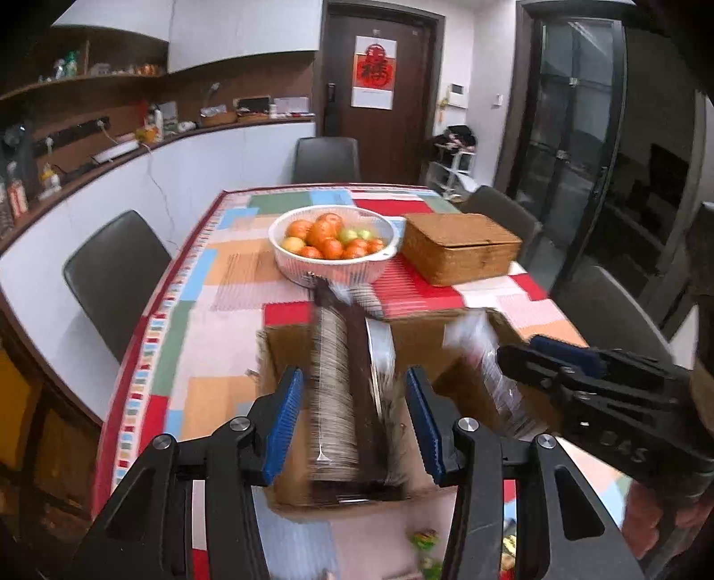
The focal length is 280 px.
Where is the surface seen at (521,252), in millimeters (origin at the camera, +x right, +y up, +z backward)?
(466, 143, -652)

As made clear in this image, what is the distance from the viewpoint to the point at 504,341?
0.24 metres

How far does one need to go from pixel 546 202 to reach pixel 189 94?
2.56 m

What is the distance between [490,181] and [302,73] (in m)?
1.56

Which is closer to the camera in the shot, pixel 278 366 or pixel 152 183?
pixel 278 366

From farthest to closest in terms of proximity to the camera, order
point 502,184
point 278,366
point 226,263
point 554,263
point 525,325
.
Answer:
point 502,184
point 554,263
point 226,263
point 525,325
point 278,366

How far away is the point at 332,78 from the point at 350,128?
1.569 ft

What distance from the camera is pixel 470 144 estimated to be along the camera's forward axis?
173.3cm

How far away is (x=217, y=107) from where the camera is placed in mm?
1424

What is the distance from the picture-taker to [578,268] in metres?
1.15

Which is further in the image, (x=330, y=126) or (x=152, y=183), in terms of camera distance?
(x=330, y=126)

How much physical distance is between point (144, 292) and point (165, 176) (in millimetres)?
970

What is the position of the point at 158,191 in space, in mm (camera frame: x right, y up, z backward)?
(-1041, 596, -1097)

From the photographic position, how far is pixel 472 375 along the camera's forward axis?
0.30 meters

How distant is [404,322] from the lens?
0.784ft

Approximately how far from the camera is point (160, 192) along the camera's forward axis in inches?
44.22

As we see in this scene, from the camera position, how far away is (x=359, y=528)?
0.691 feet

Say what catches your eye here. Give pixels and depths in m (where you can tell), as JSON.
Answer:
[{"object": "lidded wicker box", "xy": [460, 250], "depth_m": 0.480}, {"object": "dark chocolate packet", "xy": [339, 379]}, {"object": "open cardboard box", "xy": [420, 321], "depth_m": 0.242}]
